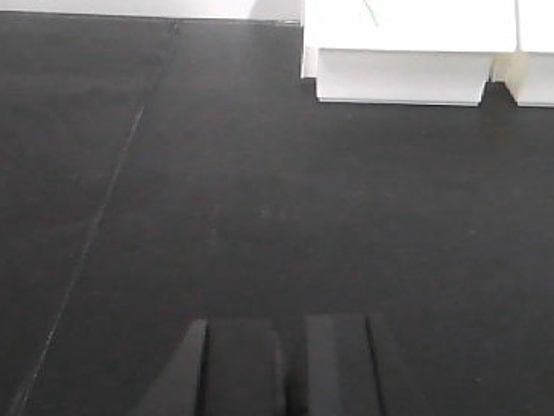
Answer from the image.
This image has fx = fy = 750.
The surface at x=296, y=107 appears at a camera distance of 586 millimetres.
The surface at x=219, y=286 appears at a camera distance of 393 millimetres.
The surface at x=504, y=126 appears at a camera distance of 561 millimetres.
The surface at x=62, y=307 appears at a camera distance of 376 millimetres.
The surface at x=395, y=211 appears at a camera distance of 459 millimetres.
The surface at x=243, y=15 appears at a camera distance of 766 millimetres.
